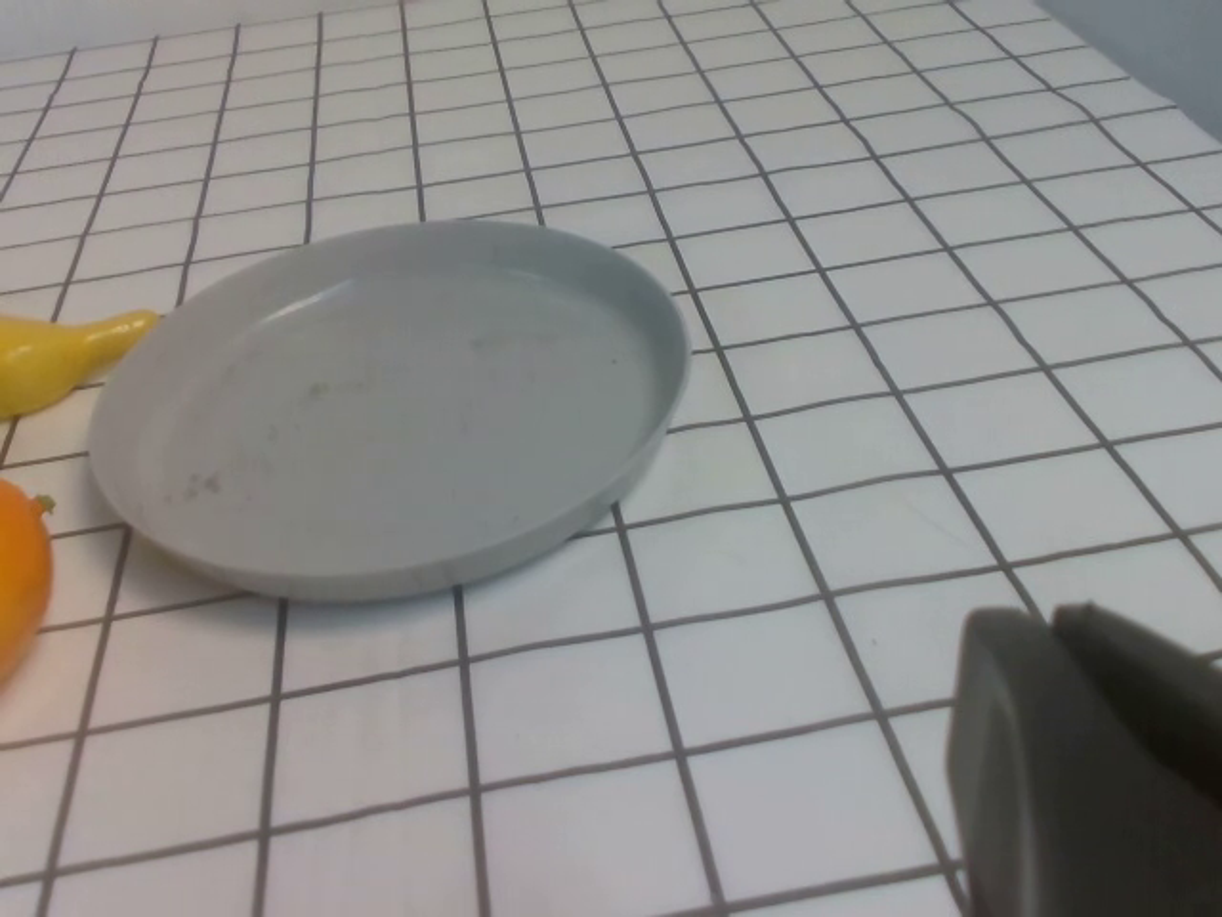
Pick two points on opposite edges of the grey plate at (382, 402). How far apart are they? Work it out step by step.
Actual size ≈ 19.4 cm
Edge pixels: (99, 492), (686, 335)
Size in pixels = √((686 − 99)² + (492 − 335)²) = 608 px
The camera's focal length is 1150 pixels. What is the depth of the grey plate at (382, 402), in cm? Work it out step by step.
Depth = focal length × actual size ÷ size in pixels = 1150 × 19.4 ÷ 608 = 36.7 cm
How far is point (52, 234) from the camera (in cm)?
53.5
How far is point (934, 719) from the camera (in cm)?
28.9
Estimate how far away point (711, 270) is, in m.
0.472
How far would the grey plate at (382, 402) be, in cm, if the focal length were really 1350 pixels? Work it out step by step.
Depth = focal length × actual size ÷ size in pixels = 1350 × 19.4 ÷ 608 = 43.1 cm
